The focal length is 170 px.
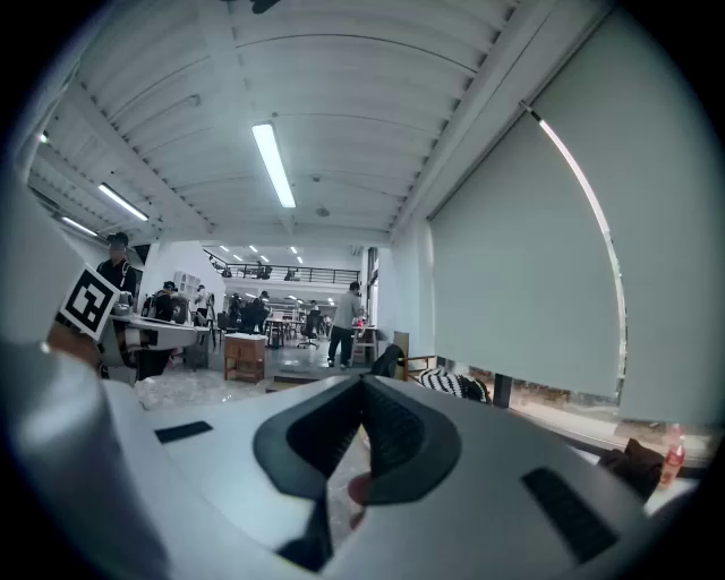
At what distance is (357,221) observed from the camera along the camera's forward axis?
2948mm

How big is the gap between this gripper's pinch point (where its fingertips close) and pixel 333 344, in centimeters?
306.5

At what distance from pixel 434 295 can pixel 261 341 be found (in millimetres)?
2736

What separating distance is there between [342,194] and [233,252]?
13.542ft

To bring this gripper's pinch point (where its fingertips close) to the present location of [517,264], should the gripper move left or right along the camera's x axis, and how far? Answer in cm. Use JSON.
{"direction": "right", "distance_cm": 104.8}

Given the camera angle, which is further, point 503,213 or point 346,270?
point 346,270

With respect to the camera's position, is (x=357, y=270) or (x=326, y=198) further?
(x=357, y=270)

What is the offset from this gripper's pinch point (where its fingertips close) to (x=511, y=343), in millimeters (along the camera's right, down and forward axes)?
(1008, 300, 826)

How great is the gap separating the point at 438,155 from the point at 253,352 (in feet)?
11.696

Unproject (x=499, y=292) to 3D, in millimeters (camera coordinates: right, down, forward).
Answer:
(1004, 4, 1091)

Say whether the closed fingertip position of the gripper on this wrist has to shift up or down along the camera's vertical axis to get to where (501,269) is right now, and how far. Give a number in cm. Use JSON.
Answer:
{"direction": "up", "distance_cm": 22.8}

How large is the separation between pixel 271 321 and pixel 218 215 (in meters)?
2.610

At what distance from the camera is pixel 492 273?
1166 mm

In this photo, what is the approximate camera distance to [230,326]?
143.83 inches

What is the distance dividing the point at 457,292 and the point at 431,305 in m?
0.441

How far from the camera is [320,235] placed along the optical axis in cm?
305.7

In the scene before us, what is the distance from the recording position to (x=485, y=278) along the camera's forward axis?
123.7 cm

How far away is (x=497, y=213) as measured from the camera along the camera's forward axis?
108.1 centimetres

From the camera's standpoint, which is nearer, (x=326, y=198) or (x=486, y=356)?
(x=486, y=356)

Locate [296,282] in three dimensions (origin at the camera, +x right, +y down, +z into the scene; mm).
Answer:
(-1999, -281, 4739)

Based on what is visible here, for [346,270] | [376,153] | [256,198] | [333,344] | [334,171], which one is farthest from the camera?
[346,270]

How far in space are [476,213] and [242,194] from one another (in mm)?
3094

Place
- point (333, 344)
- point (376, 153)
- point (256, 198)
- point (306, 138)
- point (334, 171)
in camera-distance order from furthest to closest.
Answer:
point (333, 344)
point (256, 198)
point (334, 171)
point (376, 153)
point (306, 138)

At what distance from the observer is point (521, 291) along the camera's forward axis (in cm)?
89.4

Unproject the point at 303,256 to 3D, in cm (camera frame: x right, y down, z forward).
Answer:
(-180.5, -103.9, 473.4)

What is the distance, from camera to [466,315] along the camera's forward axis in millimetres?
1445

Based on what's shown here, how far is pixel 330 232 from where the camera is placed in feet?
10.144
